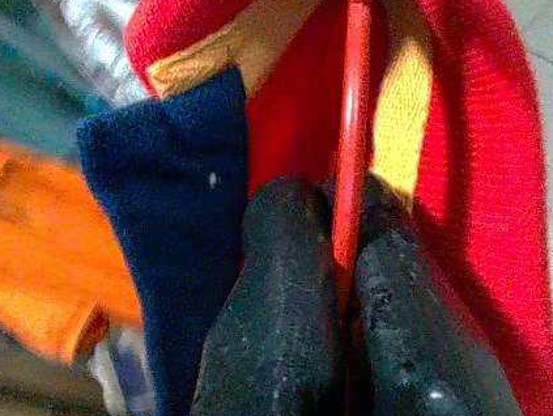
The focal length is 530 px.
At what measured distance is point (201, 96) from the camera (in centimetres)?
10.6

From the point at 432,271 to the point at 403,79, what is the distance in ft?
0.164

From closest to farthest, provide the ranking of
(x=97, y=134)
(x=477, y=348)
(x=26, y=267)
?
(x=477, y=348)
(x=97, y=134)
(x=26, y=267)

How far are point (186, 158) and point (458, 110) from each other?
0.055 meters

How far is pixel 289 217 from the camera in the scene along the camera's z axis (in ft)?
0.255

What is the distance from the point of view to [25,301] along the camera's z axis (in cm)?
75.2

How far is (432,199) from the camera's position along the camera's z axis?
0.105m

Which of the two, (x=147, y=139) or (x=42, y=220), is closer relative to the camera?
(x=147, y=139)

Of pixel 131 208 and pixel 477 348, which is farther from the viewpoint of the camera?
pixel 131 208

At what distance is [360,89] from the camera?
0.079 m

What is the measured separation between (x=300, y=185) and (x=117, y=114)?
39 millimetres

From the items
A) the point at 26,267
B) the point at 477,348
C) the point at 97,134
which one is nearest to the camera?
the point at 477,348

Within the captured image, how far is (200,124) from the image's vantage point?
0.107 meters

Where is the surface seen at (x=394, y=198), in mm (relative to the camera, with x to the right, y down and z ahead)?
(19, -2, 86)

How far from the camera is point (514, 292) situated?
0.314 feet

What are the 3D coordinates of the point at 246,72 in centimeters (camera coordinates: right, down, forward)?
(-0.6, -2.9, 11.0)

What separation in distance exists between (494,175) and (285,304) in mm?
54

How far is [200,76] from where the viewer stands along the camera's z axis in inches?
4.16

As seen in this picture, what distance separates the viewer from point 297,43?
11.0 cm

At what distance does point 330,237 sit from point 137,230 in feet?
0.150

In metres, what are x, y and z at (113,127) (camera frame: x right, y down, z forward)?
(-0.031, -0.015, 0.099)
